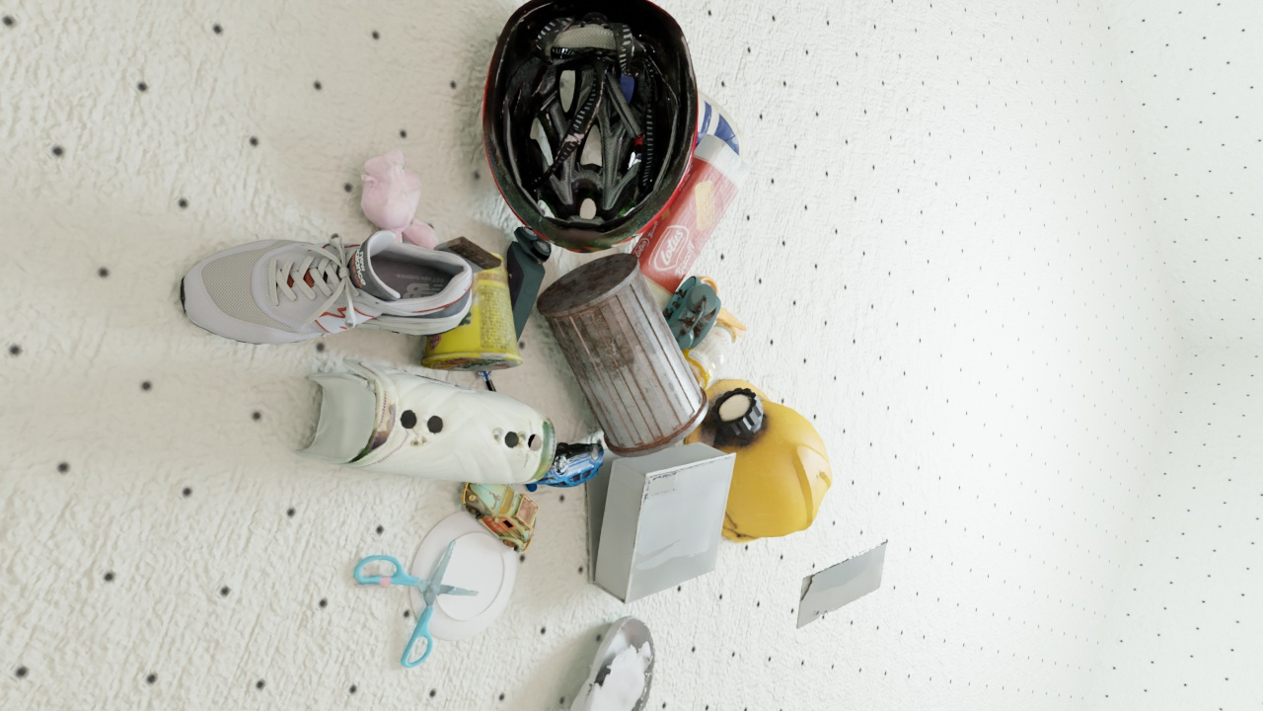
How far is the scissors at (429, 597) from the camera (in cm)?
88.8
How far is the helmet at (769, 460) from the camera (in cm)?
123.6
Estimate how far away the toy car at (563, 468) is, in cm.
99.6
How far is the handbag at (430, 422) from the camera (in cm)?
83.0
